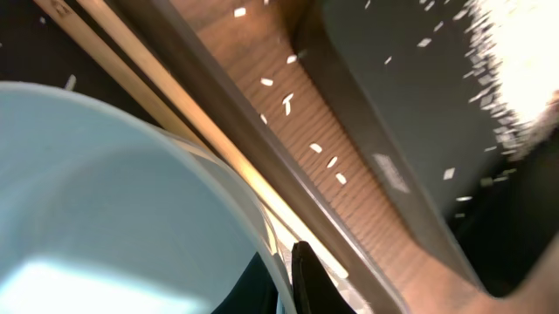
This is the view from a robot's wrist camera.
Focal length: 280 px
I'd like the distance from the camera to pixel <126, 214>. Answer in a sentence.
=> The depth at pixel <126, 214> is 10.9 cm.
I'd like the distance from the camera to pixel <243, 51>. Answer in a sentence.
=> The depth at pixel <243, 51> is 13.4 cm.
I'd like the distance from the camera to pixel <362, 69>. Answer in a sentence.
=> The depth at pixel <362, 69> is 15.5 cm.
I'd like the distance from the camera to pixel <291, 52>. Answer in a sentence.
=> The depth at pixel <291, 52> is 14.2 cm.
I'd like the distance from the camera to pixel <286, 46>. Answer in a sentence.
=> The depth at pixel <286, 46> is 14.1 cm.
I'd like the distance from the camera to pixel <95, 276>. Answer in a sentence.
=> The depth at pixel <95, 276> is 11.3 cm.
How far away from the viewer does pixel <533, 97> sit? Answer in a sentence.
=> The distance from the camera to pixel <533, 97> is 20.4 cm.
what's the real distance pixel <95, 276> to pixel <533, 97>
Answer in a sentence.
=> Pixel <95, 276> and pixel <533, 97> sit about 28.8 cm from each other.
